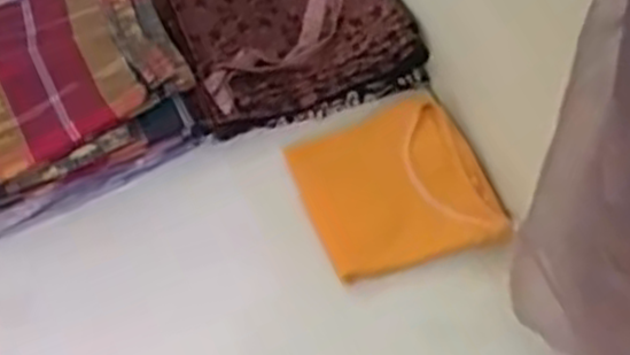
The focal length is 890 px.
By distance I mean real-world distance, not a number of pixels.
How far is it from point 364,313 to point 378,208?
0.099m

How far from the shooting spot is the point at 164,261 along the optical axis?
87.8cm

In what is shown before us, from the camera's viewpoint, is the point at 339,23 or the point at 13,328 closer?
the point at 13,328

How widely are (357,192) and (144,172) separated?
0.728 ft

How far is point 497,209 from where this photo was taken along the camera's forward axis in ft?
2.860

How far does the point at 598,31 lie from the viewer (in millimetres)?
544

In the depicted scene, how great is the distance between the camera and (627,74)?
1.764 feet

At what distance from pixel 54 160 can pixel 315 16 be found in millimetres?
325

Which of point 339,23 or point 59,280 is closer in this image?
point 59,280

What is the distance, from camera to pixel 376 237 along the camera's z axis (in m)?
0.860

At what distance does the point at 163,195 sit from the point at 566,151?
420 millimetres

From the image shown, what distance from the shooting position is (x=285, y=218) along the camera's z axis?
34.56 inches

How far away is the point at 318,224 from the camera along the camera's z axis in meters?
0.872

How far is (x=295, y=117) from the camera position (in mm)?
941

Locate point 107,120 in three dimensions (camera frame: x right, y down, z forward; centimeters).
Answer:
(-21.2, -5.8, 89.4)

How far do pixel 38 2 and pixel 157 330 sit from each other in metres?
0.380

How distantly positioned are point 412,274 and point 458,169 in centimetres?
11.0

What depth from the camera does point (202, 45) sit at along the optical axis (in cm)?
95.9

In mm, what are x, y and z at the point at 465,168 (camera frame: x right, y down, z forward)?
(143, -9, 877)

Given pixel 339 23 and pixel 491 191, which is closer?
pixel 491 191

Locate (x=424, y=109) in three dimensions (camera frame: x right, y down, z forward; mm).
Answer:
(108, -68, 905)
